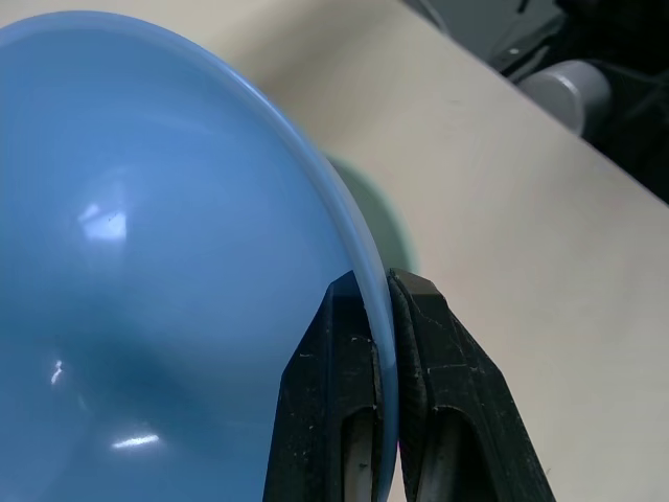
Measured from the camera, the closer of the point at (x=578, y=83) and the point at (x=76, y=386) is the point at (x=76, y=386).
The distance between the lens and the point at (x=379, y=408) is 2.4in.
The z-distance from the camera to the point at (x=137, y=255) is 4.8in.
